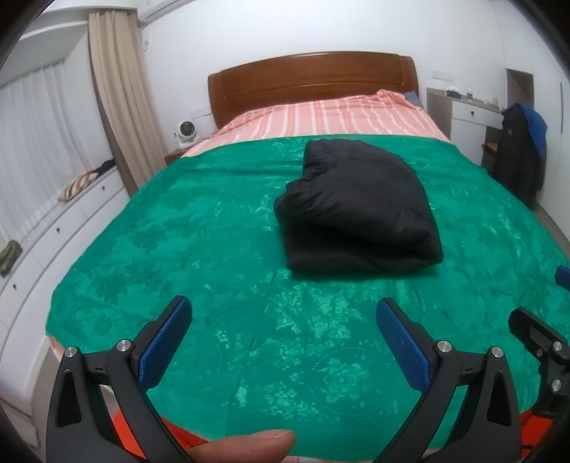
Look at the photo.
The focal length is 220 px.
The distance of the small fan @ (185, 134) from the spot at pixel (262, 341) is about 206.3 cm.
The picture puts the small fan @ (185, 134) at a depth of 177.8 cm.
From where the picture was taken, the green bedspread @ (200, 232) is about 55.3 cm away.
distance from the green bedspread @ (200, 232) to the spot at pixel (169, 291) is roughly 19.6 cm
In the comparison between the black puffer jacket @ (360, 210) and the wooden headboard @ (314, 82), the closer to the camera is the black puffer jacket.
